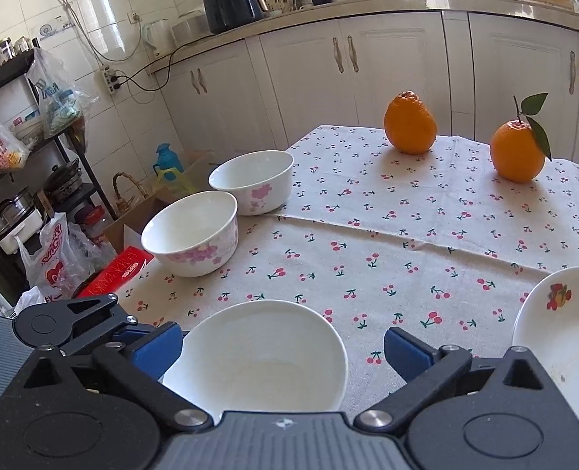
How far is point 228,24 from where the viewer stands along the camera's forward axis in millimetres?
1181

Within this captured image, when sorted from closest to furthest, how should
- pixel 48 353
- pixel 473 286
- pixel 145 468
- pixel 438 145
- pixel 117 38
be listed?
pixel 145 468, pixel 48 353, pixel 473 286, pixel 438 145, pixel 117 38

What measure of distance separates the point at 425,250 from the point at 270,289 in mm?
153

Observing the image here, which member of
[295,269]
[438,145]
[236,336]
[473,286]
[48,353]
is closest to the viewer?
[48,353]

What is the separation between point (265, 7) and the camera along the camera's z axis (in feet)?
3.685

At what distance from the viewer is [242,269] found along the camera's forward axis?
0.321m

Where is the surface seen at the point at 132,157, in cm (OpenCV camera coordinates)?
(-92.8, -47.3, 166.1)

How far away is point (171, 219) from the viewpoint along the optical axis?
0.354m

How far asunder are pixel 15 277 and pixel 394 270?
1.461 m

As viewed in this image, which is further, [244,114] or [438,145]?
[244,114]

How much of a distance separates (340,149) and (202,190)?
142.9 cm

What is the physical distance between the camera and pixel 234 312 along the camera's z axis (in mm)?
197

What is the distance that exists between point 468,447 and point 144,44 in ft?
6.846

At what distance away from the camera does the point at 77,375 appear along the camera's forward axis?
0.069 metres

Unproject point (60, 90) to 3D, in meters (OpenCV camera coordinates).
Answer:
(-0.893, -0.590, 0.895)

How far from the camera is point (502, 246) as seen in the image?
0.262 meters

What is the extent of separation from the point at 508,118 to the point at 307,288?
986 mm

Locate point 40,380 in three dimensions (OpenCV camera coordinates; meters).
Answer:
(-0.069, 0.039, 0.059)

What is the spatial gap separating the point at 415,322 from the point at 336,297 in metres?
0.073

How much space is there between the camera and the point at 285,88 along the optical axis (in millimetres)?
1256

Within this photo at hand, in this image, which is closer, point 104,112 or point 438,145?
point 438,145

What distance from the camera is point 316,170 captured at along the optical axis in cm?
45.8

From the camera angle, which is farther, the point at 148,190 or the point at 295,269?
the point at 148,190
